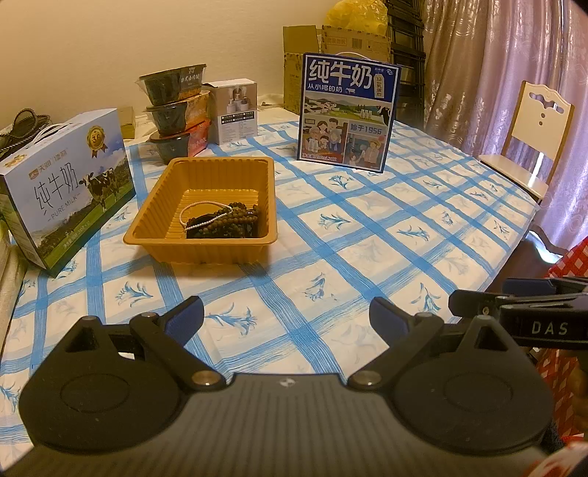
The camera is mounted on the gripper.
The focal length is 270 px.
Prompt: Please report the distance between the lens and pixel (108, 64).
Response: 0.850 meters.

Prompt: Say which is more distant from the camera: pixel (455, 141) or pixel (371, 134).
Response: Pixel (455, 141).

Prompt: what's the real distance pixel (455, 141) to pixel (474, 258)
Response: 1.639 meters.

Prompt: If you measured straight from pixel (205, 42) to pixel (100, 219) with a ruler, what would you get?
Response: 1.056 meters.

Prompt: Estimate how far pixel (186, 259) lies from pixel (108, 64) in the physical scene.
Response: 1.114 meters.

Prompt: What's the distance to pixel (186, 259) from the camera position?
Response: 0.372 meters.

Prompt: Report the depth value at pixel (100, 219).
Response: 0.435 meters.

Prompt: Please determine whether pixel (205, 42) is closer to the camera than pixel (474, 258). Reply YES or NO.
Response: NO.

